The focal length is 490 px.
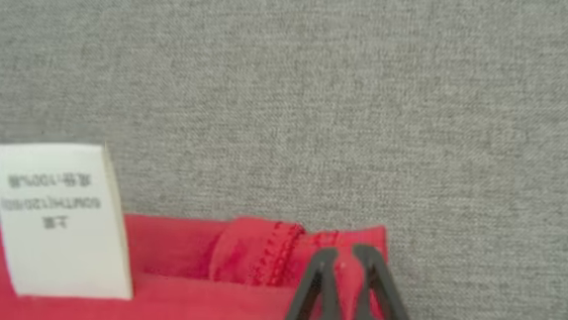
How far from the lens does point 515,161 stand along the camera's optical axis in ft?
0.443

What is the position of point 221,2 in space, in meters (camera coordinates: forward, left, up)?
(0.180, 0.021, 0.054)

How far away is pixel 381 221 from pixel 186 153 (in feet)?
0.214

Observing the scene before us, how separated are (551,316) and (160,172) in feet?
0.397

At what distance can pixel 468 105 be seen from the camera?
0.475ft

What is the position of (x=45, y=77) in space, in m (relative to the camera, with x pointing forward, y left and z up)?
(0.184, 0.084, 0.028)

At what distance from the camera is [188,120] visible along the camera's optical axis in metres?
0.163

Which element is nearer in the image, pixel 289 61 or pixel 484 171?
pixel 484 171

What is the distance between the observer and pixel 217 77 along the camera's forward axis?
167mm

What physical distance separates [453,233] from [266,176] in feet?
0.188

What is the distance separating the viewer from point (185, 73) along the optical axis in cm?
17.1

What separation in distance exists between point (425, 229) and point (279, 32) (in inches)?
3.24

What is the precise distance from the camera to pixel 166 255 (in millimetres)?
137

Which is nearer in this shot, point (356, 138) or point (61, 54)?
point (356, 138)

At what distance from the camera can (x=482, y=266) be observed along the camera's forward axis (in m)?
0.126

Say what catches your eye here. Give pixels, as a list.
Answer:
- stitched red hem [277,249]

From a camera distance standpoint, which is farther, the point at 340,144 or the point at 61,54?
the point at 61,54

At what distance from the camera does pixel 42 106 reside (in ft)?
0.587
